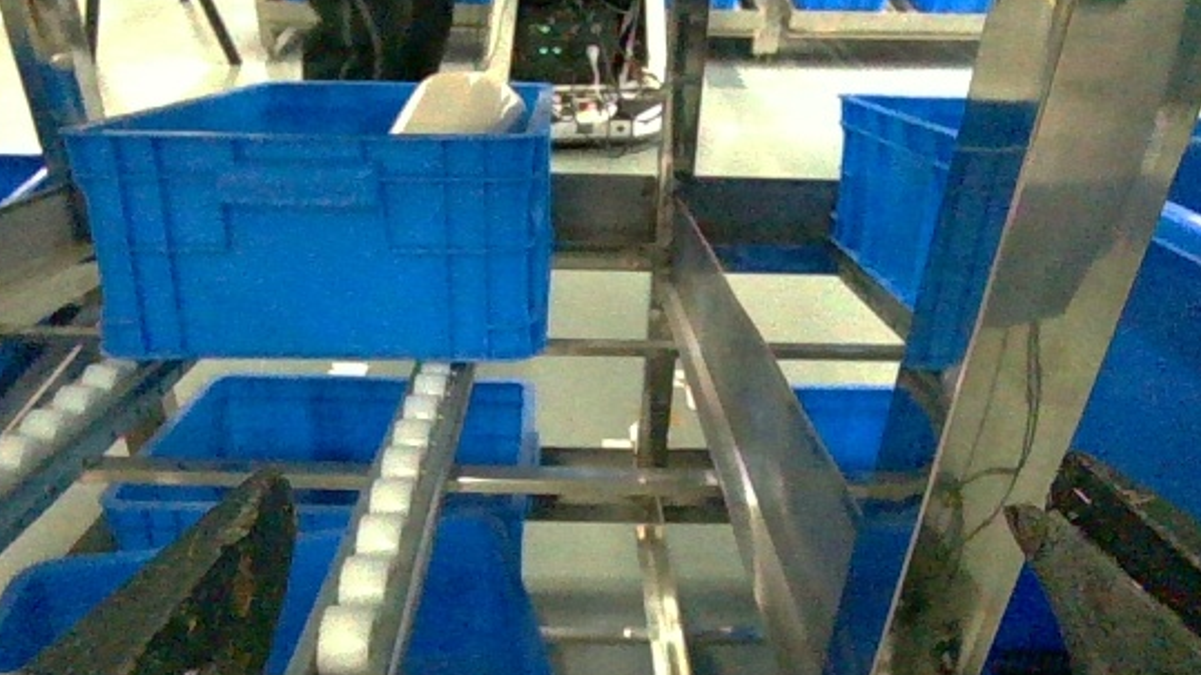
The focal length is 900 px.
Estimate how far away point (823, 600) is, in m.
0.43
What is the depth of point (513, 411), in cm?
111.7
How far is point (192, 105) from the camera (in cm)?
80.4
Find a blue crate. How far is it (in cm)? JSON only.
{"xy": [268, 226], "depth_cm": 60.0}
